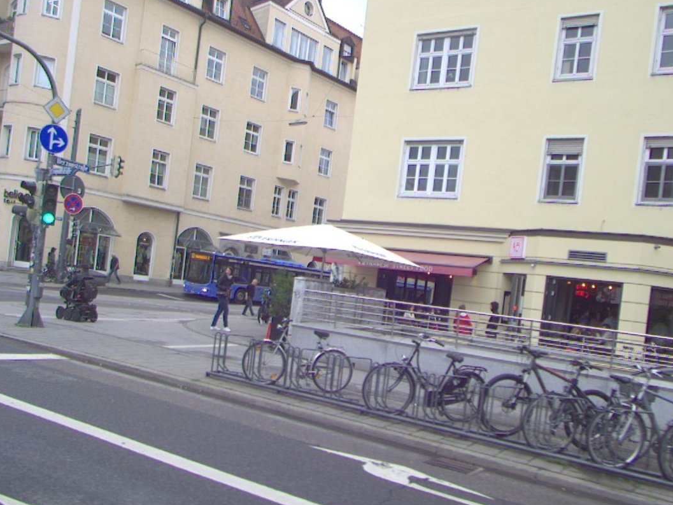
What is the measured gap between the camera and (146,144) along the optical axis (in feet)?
128

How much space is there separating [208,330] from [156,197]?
24678 mm

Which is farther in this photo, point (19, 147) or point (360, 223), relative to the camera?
point (19, 147)

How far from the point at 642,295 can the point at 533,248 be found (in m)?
3.30

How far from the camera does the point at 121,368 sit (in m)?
9.92

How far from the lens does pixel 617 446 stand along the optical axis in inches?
261

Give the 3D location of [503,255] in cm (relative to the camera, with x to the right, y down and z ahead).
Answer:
(537, 11, 2013)

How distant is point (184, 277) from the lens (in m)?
42.2

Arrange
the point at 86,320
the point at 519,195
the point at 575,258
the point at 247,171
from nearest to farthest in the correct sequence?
the point at 86,320 → the point at 575,258 → the point at 519,195 → the point at 247,171

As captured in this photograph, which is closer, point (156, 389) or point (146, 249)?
point (156, 389)

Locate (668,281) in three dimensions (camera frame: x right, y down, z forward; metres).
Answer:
(9.14, 0.76, 17.13)

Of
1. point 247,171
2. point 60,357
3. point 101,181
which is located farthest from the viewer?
point 247,171

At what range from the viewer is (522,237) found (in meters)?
19.3

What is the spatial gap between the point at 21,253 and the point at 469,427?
35.1 meters

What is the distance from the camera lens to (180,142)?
4062 centimetres

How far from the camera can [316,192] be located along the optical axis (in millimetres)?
50535

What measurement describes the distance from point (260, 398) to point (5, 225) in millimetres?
31454

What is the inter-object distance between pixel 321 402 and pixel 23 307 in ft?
41.5

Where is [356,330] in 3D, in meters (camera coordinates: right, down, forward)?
(0.42, 1.53, 12.75)

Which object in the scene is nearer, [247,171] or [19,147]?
[19,147]

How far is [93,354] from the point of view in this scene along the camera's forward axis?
1066cm

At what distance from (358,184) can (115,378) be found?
1557cm

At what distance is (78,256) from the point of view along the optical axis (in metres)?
36.9
